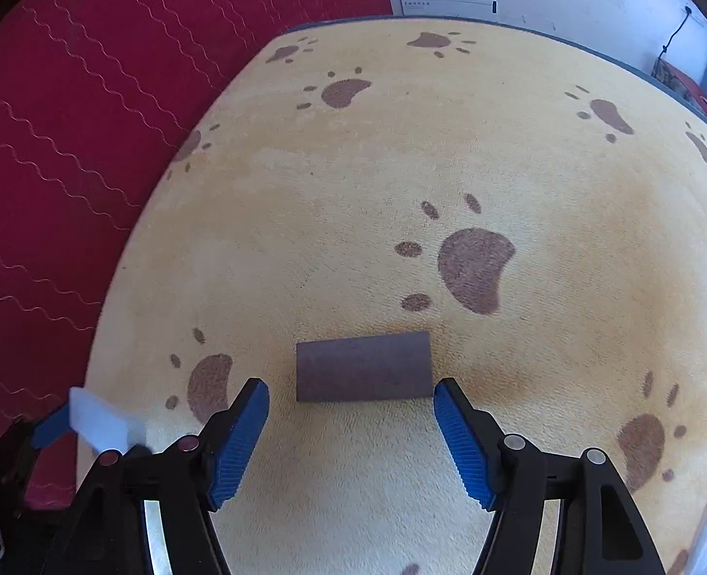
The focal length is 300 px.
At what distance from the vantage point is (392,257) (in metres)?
0.149

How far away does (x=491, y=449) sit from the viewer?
2.73 inches

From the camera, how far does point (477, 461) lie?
0.226 feet

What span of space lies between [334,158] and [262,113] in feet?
0.343

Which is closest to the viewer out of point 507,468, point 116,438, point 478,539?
point 507,468

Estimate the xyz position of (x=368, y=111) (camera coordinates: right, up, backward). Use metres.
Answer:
(0.010, 0.126, -0.189)

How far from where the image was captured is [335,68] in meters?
0.222

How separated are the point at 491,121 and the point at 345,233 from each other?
12.6 centimetres

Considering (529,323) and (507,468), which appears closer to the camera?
(507,468)

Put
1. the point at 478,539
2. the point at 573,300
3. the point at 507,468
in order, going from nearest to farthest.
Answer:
1. the point at 507,468
2. the point at 478,539
3. the point at 573,300

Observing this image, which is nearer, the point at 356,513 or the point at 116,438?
the point at 356,513

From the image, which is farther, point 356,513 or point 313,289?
point 313,289

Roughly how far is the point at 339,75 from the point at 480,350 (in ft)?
0.793

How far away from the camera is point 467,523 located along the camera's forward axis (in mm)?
99

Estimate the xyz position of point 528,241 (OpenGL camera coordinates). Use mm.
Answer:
(89, 25, -134)

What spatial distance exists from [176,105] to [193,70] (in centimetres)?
5.4

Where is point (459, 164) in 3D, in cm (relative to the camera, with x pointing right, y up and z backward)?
(6.1, 7.2, -15.7)

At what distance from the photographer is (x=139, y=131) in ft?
0.677

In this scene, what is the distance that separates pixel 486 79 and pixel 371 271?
183 millimetres

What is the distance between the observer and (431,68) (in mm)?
194

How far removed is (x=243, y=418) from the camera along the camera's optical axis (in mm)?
88

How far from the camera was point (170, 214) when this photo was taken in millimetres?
209

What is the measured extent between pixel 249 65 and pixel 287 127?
0.180 meters
